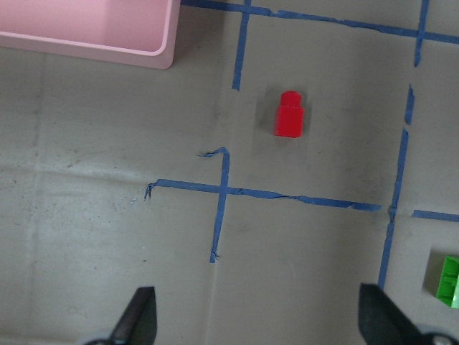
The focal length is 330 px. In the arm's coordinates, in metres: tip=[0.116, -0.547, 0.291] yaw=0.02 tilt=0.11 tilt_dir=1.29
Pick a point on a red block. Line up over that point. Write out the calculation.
Red block: at (290, 113)
Going straight down, the gripper lands at: (233, 213)
Offset right in the picture ≈ 0.073 m
Offset up in the picture ≈ 0.130 m
Picture right, in the arm's axes = (cos(yaw), sin(yaw)) = (cos(0.02), sin(0.02)) = (1.000, 0.020)
Picture up, in the arm's axes = (-sin(yaw), cos(yaw)) = (-0.020, 1.000)
Move = offset right × picture right + offset up × picture up = 0.073 × (1.000, 0.020) + 0.130 × (-0.020, 1.000) = (0.070, 0.131) m
Target = tip + move = (0.116, -0.547) + (0.070, 0.131) = (0.186, -0.416) m
Length of the move = √(0.070² + 0.131²) = 0.149 m
Already lined up (within 0.02 m)? 0.149 ≥ 0.02, so no
